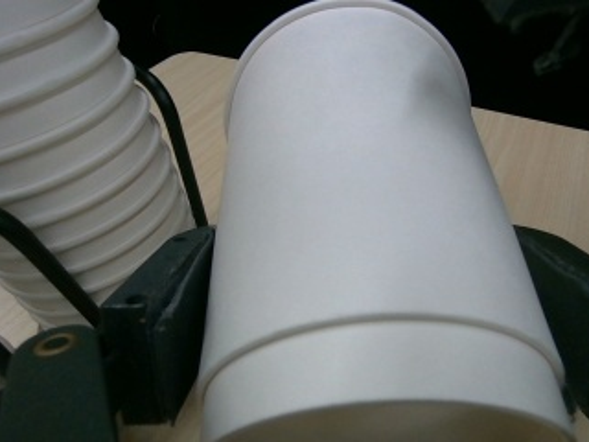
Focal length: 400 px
Operator: Is the gap between the camera and the spot at pixel (273, 343) smaller than 2.5 centimetres? Answer in JSON.
Robot: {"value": false}
Operator: Depth to the spot at pixel (170, 111), please. In cm, please. Answer in JSON.
Robot: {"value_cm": 17.6}
Operator: closer one? the spot at pixel (43, 360) / the spot at pixel (8, 30)
Answer in JSON.
Robot: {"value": "spot at pixel (43, 360)"}
Operator: Distance from the spot at pixel (8, 30) to the spot at pixel (580, 199)? In cm, please. Answer in JSON.
Robot: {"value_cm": 32.7}
Operator: Not the pixel distance, the real one: how far is the spot at pixel (43, 360) from the spot at pixel (170, 111)? In cm, please. Answer in JSON.
Robot: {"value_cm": 13.4}
